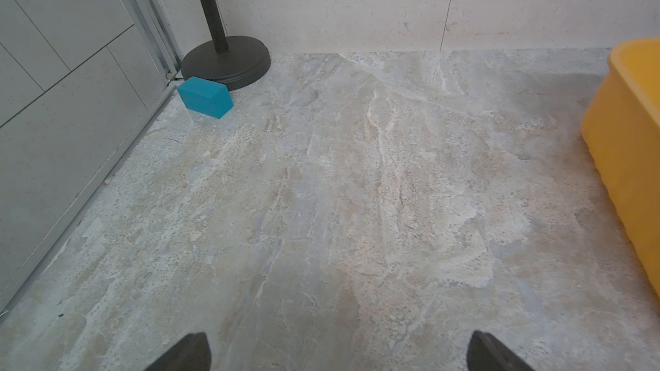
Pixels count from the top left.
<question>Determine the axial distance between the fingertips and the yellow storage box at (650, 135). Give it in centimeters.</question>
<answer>10.9 cm along the approach axis.</answer>
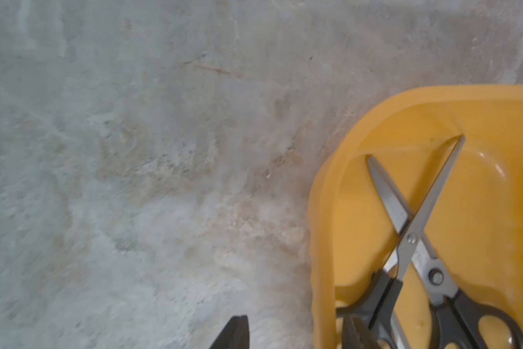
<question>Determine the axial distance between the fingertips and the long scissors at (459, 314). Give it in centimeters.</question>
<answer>4.6 cm along the approach axis.</answer>
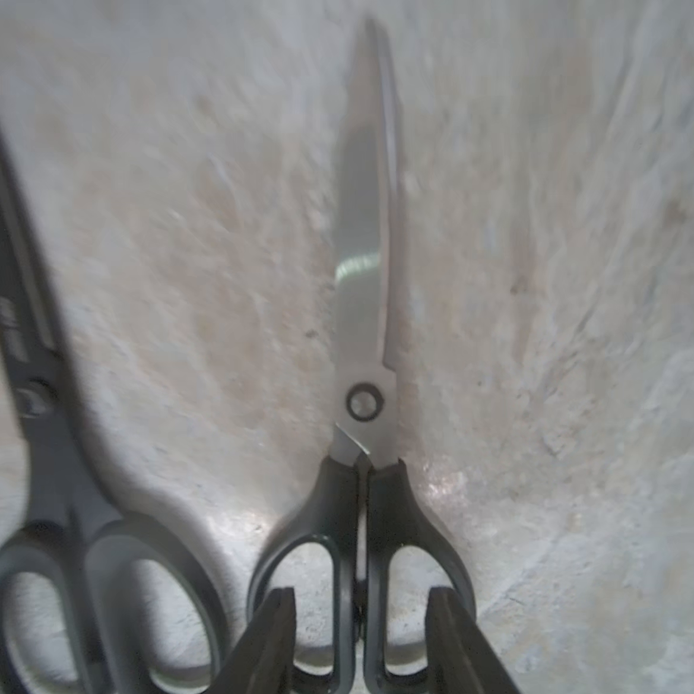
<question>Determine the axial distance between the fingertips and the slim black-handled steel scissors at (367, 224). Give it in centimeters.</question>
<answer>4.4 cm along the approach axis.</answer>
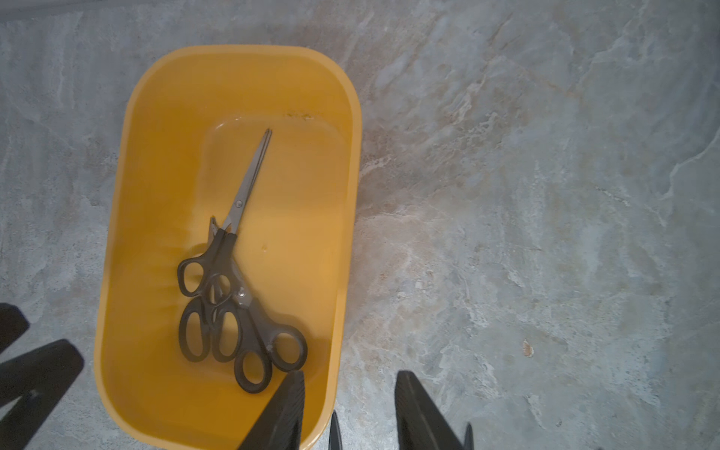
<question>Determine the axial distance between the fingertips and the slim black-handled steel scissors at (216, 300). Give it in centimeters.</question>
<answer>11.9 cm along the approach axis.</answer>
